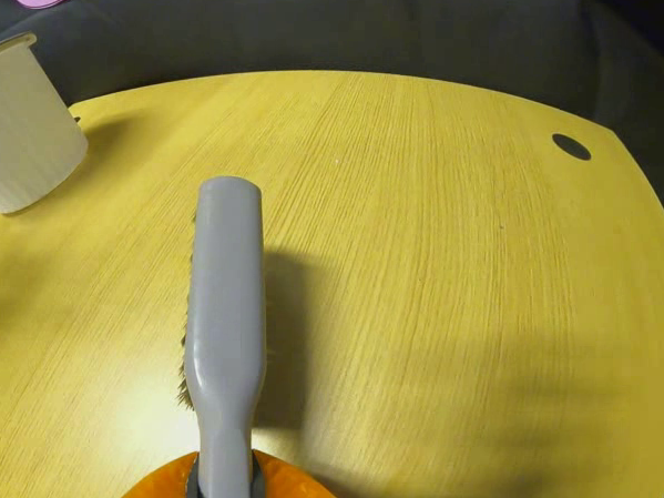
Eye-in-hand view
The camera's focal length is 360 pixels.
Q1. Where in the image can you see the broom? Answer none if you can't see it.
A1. 223,308

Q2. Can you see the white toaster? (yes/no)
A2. no

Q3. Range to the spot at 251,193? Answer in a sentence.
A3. The z-distance from the camera to the spot at 251,193 is 6.1 inches.

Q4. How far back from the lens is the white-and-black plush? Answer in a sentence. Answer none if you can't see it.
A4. none

